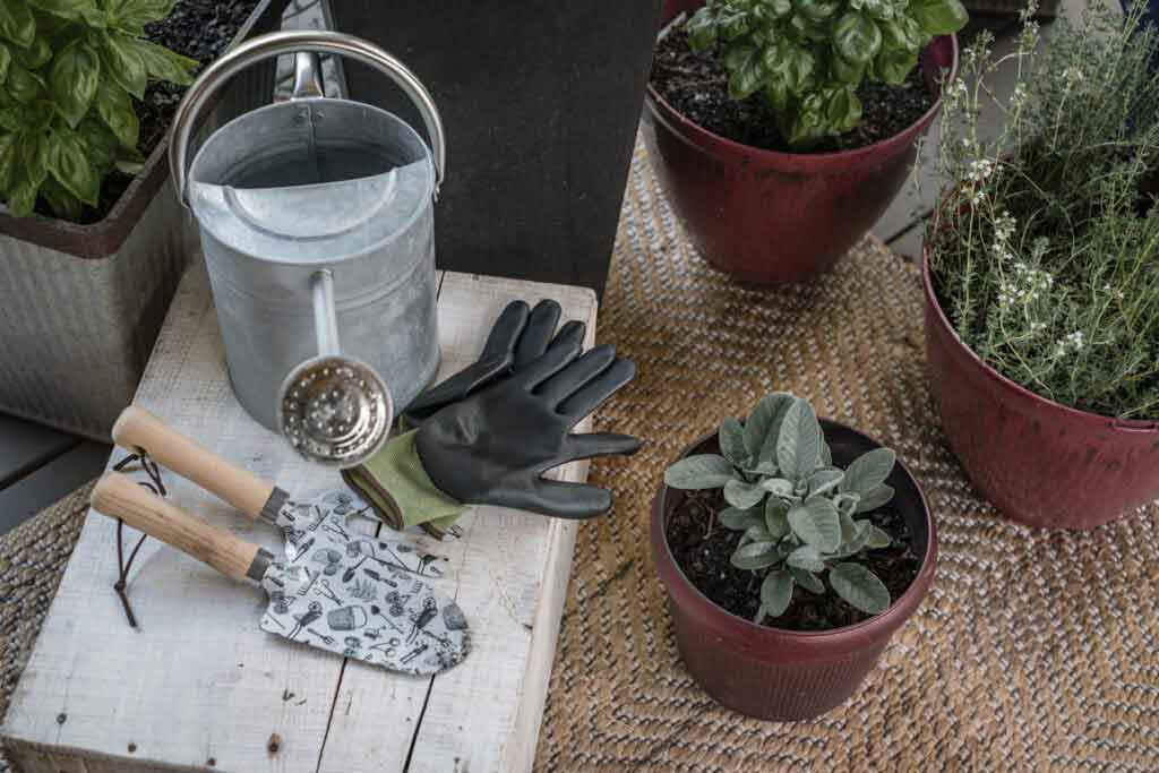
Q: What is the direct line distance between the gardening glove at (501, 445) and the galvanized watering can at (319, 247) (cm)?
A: Roughly 21.4 cm.
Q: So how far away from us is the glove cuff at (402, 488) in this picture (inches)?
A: 56.7 in from the camera.
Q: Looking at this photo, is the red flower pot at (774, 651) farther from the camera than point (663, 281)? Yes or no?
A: no
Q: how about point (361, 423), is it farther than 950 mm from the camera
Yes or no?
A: yes
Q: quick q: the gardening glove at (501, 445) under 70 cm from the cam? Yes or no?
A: no
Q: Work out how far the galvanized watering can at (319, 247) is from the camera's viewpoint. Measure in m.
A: I'd estimate 1.367 m.
